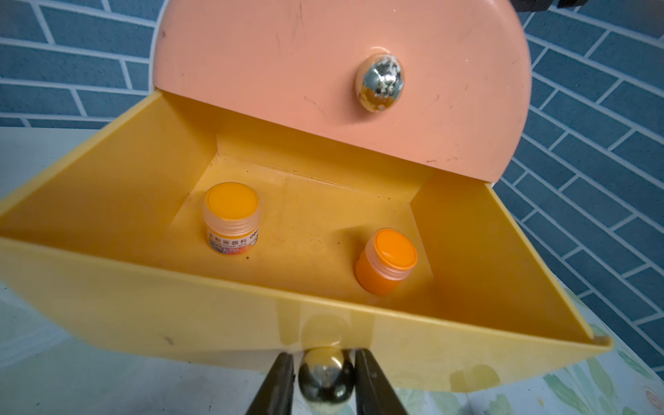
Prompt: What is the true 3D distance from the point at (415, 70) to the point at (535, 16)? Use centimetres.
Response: 57.5 cm

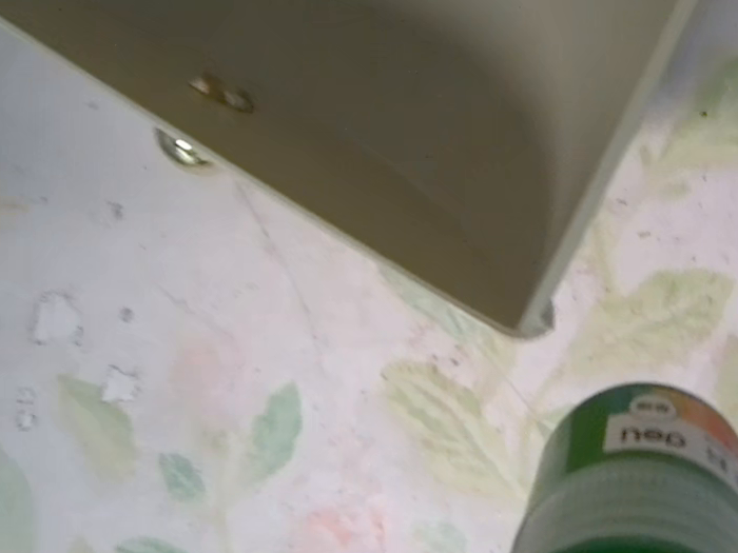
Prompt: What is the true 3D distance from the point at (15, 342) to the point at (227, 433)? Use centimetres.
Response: 9.2 cm

